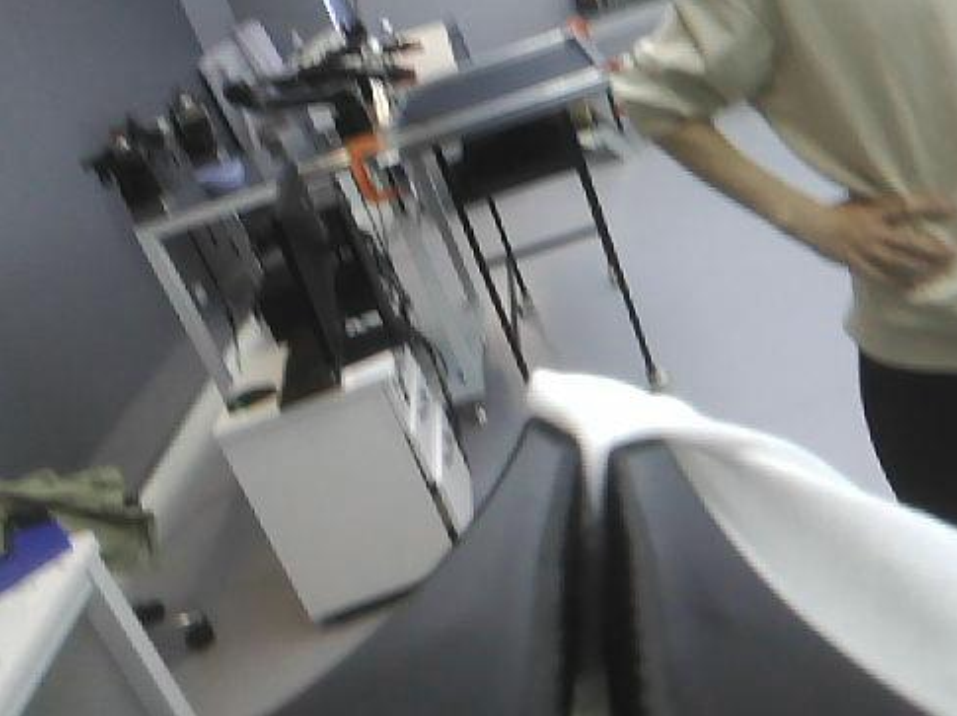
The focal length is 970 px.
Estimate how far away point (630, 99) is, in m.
1.016
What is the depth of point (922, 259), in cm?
97.4
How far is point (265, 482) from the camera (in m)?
2.375
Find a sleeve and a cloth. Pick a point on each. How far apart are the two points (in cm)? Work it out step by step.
Sleeve: at (705, 60), depth: about 96.8 cm
Cloth: at (906, 8), depth: about 88.5 cm
Offset across the image: about 17.4 cm
Depth offset = 96.8 - 88.5 = 8.3 cm
Straight-line distance = sqrt(offset across the image^2 + depth offset^2) = sqrt(17.4^2 + 8.3^2) = 19.3 cm
